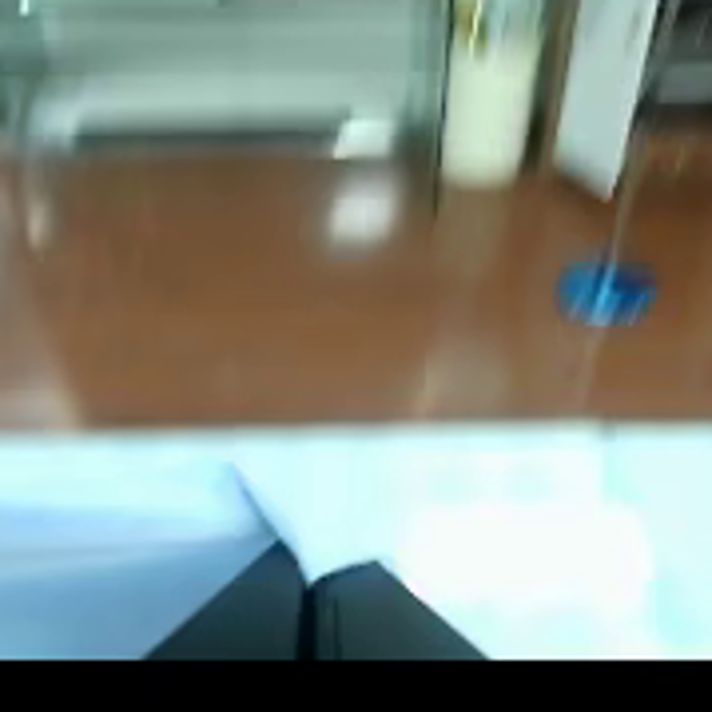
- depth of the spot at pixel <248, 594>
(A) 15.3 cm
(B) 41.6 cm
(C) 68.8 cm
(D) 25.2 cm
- A
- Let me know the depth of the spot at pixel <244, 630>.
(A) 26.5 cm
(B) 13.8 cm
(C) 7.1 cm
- B
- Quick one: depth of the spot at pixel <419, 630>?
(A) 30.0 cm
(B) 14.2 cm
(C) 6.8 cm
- B
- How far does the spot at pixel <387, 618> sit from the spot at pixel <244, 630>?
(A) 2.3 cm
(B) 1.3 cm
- A
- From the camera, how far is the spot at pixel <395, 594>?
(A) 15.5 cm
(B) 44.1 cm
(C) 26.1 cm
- A
